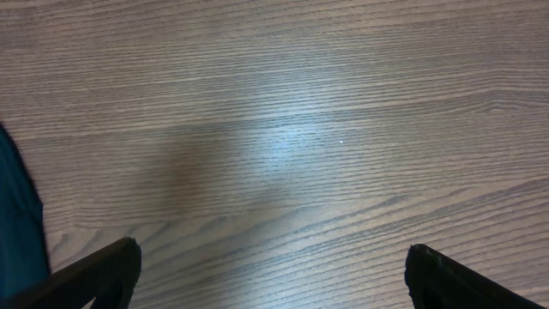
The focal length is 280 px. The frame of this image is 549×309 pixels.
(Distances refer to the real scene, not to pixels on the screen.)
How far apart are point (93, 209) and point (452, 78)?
1.268 ft

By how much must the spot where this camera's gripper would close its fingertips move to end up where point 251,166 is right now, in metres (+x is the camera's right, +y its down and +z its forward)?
(-0.023, -0.022, 0.181)

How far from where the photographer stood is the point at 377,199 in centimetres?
28.9

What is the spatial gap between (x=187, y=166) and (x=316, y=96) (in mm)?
146

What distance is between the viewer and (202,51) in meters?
0.27

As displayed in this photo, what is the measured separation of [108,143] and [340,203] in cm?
23.4

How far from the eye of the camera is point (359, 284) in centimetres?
28.9

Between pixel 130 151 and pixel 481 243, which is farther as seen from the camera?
pixel 481 243

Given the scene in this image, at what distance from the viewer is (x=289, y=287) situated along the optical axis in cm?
28.2

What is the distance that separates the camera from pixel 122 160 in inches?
10.40

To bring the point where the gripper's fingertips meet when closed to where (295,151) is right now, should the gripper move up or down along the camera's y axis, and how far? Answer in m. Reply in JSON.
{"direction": "up", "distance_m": 0.038}

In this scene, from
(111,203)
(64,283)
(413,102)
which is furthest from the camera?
(413,102)

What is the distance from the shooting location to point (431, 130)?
0.963 feet

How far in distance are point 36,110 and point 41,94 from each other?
0.59 inches

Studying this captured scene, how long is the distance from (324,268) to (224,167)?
0.476 ft

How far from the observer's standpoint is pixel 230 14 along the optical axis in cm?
27.1

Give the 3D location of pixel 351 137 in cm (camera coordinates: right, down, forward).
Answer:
(7.7, -1.8, 28.6)

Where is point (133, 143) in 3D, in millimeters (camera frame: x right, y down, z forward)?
(-136, -11, 265)

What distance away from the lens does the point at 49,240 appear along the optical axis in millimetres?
259

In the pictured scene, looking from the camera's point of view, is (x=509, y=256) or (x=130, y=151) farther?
(x=509, y=256)

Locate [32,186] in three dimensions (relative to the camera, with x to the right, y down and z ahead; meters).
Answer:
(-0.227, 0.029, 0.256)

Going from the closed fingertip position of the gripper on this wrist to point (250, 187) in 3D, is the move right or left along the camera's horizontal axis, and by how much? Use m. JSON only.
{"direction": "left", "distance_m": 0.024}

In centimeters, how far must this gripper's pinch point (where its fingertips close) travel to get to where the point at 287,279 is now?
20.8

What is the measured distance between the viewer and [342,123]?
285 millimetres

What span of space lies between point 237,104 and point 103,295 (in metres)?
0.21

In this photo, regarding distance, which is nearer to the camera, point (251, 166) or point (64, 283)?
point (64, 283)

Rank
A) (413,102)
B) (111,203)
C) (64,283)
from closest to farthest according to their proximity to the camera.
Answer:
(64,283) < (111,203) < (413,102)
